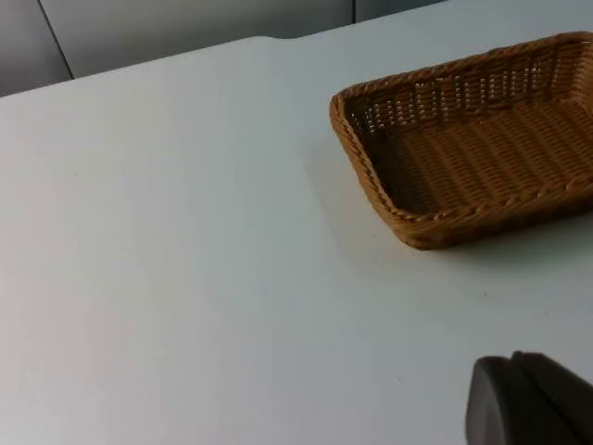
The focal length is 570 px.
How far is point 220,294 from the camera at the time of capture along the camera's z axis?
0.491 metres

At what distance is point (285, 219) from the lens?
54.2cm

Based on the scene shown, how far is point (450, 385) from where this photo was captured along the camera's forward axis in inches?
16.44

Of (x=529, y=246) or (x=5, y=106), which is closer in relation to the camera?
(x=529, y=246)

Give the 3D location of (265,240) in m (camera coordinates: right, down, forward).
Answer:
(-0.032, 0.007, 0.527)

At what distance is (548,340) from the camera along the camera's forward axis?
0.435 meters

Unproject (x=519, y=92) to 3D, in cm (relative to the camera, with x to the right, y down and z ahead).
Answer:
(23.0, -14.7, 60.1)

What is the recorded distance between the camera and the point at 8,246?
554 mm

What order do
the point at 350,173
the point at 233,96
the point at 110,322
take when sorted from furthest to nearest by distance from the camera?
1. the point at 233,96
2. the point at 350,173
3. the point at 110,322

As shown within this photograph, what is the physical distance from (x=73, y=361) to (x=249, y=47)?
468 millimetres

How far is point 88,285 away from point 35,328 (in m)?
0.055

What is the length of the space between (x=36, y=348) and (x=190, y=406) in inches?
5.82

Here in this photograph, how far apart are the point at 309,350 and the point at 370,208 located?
0.161m

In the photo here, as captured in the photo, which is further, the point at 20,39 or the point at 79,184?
the point at 20,39

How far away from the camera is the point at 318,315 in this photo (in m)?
0.467

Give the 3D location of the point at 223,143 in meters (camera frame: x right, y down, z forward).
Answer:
(-0.084, -0.099, 0.627)

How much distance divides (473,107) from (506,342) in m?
0.273

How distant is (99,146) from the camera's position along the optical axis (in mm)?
645

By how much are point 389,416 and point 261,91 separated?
42.5cm

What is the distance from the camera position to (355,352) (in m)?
0.442

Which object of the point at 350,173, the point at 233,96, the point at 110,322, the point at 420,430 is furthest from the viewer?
the point at 233,96

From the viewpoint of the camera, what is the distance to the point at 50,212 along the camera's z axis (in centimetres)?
57.9
